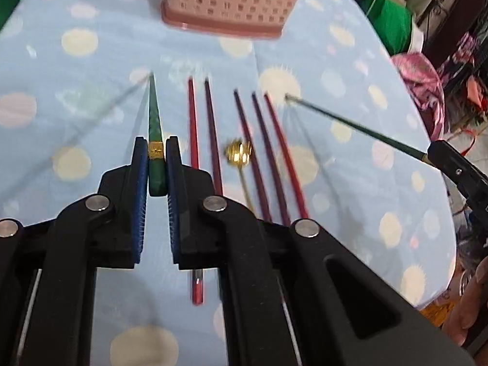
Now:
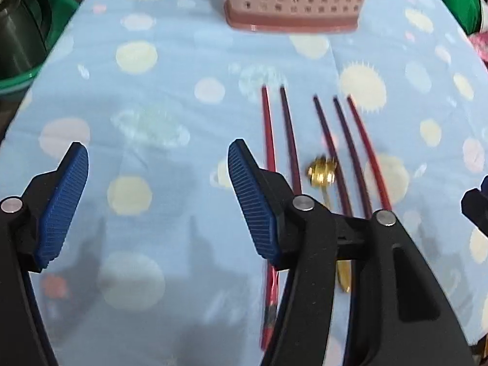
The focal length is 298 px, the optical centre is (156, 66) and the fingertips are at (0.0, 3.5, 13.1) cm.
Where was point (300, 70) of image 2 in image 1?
[224, 67]
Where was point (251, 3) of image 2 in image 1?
[186, 4]
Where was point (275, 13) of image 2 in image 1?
[207, 15]
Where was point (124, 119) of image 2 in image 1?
[67, 97]
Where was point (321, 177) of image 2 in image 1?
[237, 156]
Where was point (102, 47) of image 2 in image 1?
[49, 31]
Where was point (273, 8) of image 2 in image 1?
[205, 11]
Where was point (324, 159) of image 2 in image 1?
[240, 143]
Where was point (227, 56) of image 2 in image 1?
[159, 49]
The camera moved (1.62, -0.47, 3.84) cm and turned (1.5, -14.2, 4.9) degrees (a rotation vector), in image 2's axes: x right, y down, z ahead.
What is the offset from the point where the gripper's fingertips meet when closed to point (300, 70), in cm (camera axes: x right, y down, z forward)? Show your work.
Match in image 1: (224, 67)
Lens distortion: too large to triangulate
Depth by eye ≈ 29.5 cm
Right of the camera ≈ 15.5 cm
Down from the camera ≈ 0.4 cm
From the fingertips = (right, down, depth) - fingertips = (15.5, 0.4, 29.5) - (0.0, 3.5, 13.1) = (15.5, -3.1, 16.4) cm
Between the fingers? no
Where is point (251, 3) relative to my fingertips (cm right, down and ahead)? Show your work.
Match in image 1: (186, 4)
Lens distortion: small
Corrected for the turn = (186, 4) rotated by (-1.5, 14.2, -4.9) degrees = (258, 3)
Shift in x = 258 - 251 = 7 px, too small to triangulate
Depth by eye ≈ 32.6 cm
Right of the camera ≈ 11.0 cm
Down from the camera ≈ -7.3 cm
From the fingertips = (right, down, depth) - fingertips = (11.0, -7.3, 32.6) - (0.0, 3.5, 13.1) = (11.0, -10.8, 19.5) cm
Between the fingers? no
